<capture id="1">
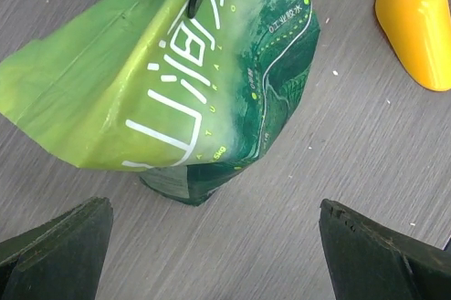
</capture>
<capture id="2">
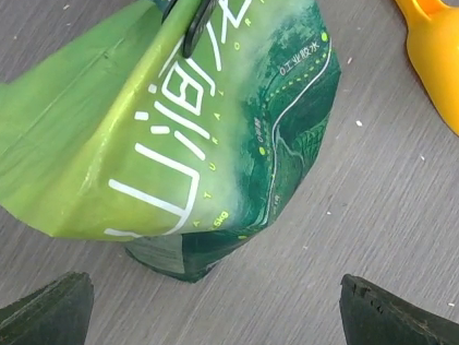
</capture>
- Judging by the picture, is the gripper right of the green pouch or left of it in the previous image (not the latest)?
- right
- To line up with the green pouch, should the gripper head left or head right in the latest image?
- left
